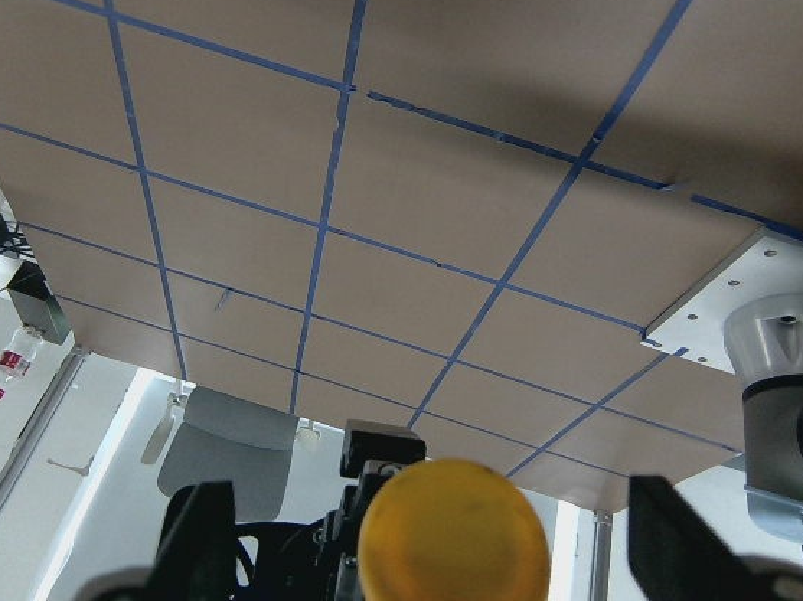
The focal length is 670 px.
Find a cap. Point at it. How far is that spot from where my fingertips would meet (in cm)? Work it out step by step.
Where the fingertips would meet: pixel (427, 496), depth ≈ 16.0 cm
Cap: pixel (454, 531), depth ≈ 15.6 cm
Ahead = object depth - fingertip depth = 15.6 - 16.0 = -0.4 cm
Right of the fingertips ≈ 0.6 cm
Down from the fingertips ≈ 0.6 cm
Distance = sqrt(ahead^2 + right^2 + down^2) = sqrt((-0.4)^2 + 0.6^2 + 0.6^2) = 0.9 cm
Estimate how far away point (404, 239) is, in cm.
82.8
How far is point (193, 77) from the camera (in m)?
0.689
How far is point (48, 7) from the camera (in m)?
0.664
